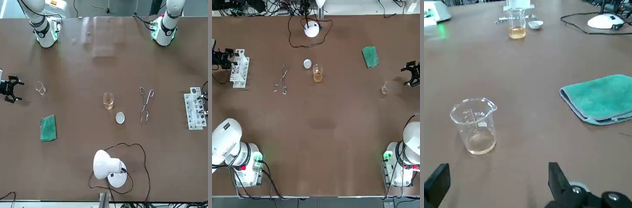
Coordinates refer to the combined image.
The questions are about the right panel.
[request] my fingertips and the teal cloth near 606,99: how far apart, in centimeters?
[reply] 26 cm.
